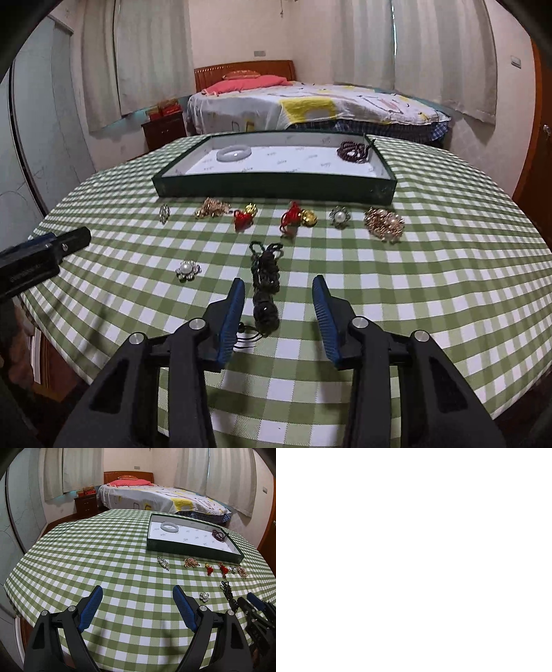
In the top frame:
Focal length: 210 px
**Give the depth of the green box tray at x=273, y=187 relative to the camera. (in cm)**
24.9 cm.

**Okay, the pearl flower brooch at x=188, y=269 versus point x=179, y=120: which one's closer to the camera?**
The pearl flower brooch at x=188, y=269.

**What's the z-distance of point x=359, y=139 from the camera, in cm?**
37.3 cm.

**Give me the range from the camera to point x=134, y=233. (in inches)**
8.9 in.

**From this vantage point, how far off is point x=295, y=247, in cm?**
19.4 cm.

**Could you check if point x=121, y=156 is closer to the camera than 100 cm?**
No.

